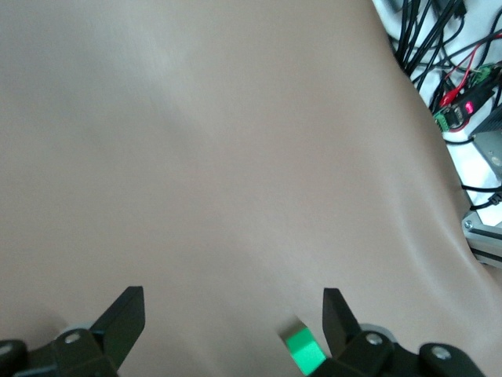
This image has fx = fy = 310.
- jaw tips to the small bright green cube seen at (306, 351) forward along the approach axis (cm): 21.6
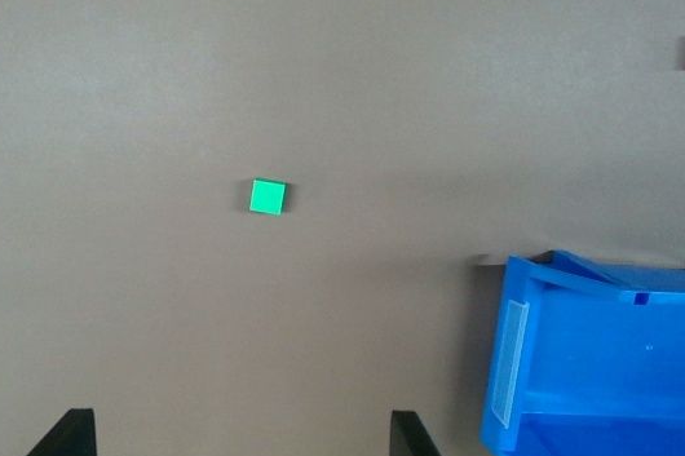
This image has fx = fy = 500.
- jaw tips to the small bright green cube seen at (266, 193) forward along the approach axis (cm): 41.4
